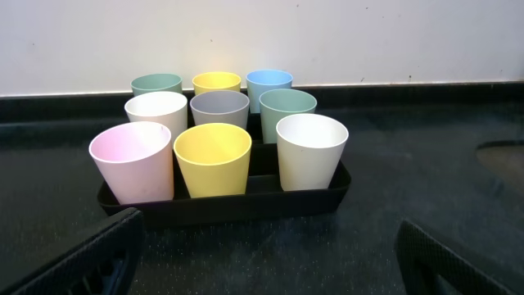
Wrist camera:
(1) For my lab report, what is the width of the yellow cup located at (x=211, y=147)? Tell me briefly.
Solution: The yellow cup located at (x=211, y=147) is roughly 2.6 inches across.
